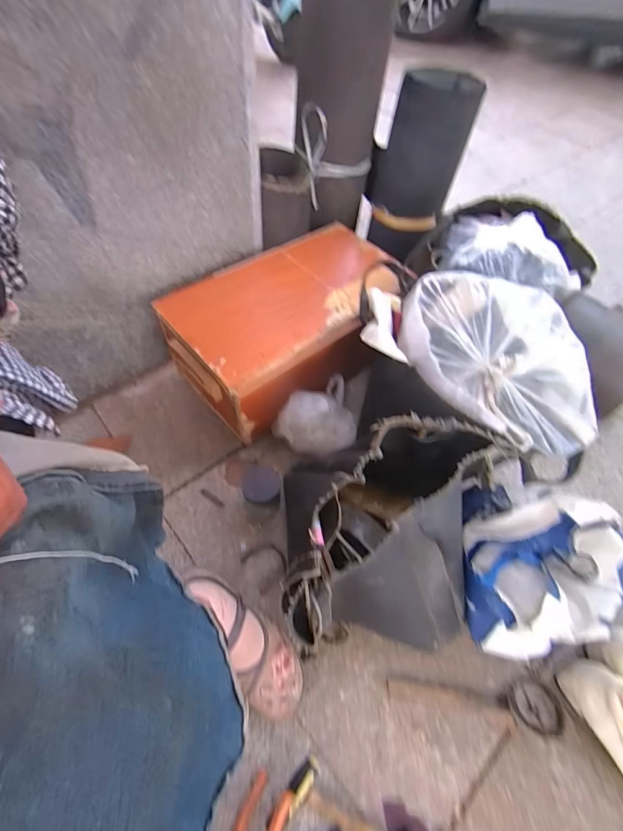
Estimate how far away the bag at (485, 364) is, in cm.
52.8
